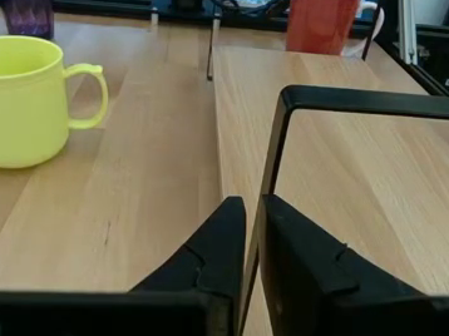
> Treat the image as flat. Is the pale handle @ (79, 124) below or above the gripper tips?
above
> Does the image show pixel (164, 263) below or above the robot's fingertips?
below
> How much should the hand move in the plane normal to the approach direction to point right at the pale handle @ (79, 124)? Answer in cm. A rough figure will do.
left 14, down 6
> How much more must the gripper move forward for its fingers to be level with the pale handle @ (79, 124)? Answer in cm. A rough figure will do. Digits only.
28
